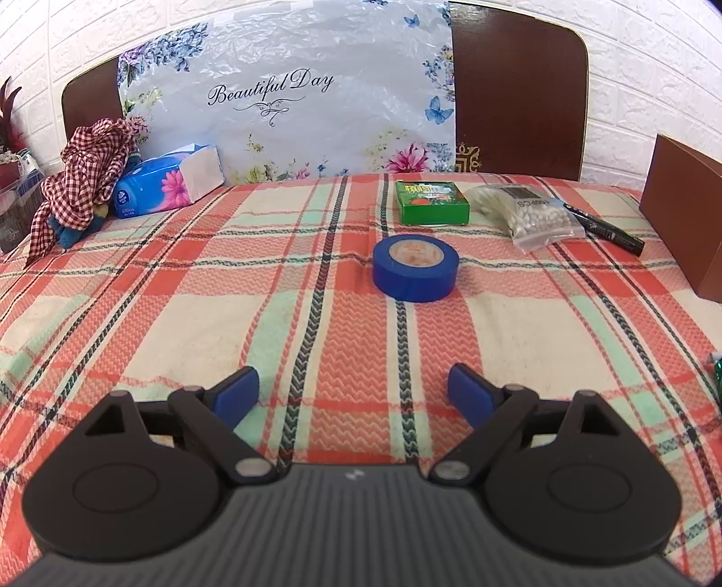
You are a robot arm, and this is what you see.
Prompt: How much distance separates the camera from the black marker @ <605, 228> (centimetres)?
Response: Approximately 24.9 cm

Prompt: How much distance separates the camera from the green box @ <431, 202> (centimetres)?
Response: Approximately 27.2 cm

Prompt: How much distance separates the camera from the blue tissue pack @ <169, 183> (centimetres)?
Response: Approximately 34.3 cm

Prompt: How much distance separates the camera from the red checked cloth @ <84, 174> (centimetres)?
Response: Approximately 29.5 cm

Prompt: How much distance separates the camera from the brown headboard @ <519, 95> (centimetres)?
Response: Approximately 34.6 cm

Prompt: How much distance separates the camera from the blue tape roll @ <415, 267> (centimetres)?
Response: Approximately 19.8 cm

